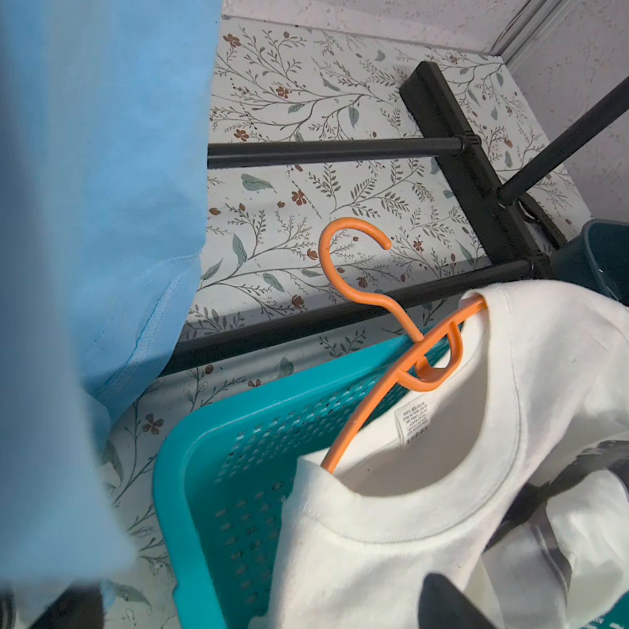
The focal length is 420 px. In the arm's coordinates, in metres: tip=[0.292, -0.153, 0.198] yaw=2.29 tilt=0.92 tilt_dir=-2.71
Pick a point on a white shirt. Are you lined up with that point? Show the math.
White shirt: at (383, 573)
Going straight down, the gripper lands at: (198, 577)
Offset right in the picture ≈ 0.084 m
Offset up in the picture ≈ -0.001 m
Picture right, in the arm's axes = (cos(yaw), sin(yaw)) = (cos(2.29), sin(2.29)) = (-0.659, 0.752)
Picture up, in the arm's axes = (-sin(yaw), cos(yaw)) = (-0.752, -0.659)
Move = offset right × picture right + offset up × picture up = 0.084 × (-0.659, 0.752) + (-0.001) × (-0.752, -0.659) = (-0.055, 0.064) m
Target = tip + move = (0.292, -0.153) + (-0.055, 0.064) = (0.237, -0.089) m
Distance to move = √((-0.055)² + 0.064²) = 0.084 m
Lined up (within 0.02 m)? 0.084 ≥ 0.02, so no
